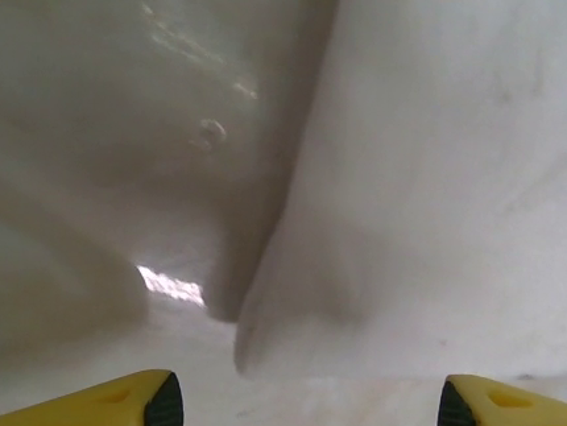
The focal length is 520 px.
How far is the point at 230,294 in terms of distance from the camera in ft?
0.367

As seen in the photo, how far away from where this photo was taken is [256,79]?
96 mm

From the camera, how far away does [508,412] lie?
74mm

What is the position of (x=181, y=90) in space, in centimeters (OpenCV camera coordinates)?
(-1.8, -2.2, 9.2)

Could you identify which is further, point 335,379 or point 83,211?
point 335,379

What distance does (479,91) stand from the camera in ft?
0.378

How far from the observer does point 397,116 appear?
0.361ft

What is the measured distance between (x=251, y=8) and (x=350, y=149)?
3.5 cm

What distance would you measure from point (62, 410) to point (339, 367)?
0.074 meters

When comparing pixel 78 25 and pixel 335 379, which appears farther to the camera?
pixel 335 379

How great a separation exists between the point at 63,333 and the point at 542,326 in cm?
13.7

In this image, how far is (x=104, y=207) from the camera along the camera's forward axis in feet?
0.311

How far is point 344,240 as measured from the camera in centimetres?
11.8

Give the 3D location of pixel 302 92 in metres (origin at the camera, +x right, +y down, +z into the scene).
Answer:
(0.004, -0.023, 0.101)

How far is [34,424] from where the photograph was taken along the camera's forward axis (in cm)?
7.4

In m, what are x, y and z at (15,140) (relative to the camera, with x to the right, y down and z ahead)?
(-0.043, -0.012, 0.085)

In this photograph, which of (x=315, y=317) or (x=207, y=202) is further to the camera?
(x=315, y=317)

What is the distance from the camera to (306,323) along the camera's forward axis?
0.122 metres

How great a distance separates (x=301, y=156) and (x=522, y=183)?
6.4cm

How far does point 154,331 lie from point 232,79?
0.176ft

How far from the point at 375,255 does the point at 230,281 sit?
35 millimetres
